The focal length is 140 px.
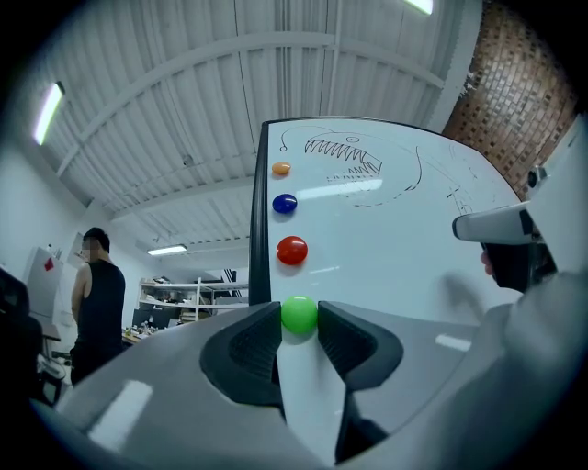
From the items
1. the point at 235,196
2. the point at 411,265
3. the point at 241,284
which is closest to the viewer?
the point at 411,265

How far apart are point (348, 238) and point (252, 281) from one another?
104 mm

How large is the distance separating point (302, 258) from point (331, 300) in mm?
45

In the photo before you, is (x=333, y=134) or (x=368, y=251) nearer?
(x=368, y=251)

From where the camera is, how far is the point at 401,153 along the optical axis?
0.229 m

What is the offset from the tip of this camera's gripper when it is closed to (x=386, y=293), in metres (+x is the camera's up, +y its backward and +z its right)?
(0.000, 0.003, 0.074)

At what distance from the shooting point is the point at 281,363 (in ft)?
0.277

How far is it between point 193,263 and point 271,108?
12.370 ft

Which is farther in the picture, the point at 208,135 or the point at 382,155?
the point at 208,135

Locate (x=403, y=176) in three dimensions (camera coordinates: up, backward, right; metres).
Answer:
(0.096, -0.188, 0.181)

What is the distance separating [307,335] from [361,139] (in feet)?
1.204

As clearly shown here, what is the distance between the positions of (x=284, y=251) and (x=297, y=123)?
37.6 cm

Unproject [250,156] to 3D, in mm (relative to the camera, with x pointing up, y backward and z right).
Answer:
(939, -1501, -546)

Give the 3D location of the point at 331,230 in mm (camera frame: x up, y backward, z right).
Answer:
(4, -144, 38)

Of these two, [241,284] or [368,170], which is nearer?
[368,170]

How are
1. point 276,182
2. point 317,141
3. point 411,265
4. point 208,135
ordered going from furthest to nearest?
1. point 208,135
2. point 317,141
3. point 276,182
4. point 411,265

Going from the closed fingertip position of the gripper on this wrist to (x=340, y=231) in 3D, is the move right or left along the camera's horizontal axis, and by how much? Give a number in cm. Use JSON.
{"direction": "right", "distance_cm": 3.9}

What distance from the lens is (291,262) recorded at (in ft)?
0.406

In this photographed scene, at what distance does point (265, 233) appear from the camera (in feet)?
0.477

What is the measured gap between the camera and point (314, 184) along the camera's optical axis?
0.182 meters

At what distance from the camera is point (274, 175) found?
19.9cm

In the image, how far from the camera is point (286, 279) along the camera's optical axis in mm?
121

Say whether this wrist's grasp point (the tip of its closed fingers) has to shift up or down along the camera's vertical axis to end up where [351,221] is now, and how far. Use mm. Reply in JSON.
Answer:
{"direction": "up", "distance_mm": 67}

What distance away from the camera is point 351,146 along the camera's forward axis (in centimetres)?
23.9

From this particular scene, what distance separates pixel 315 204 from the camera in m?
0.164

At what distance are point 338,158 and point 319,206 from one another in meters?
0.120

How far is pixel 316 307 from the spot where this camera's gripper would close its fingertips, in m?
0.016
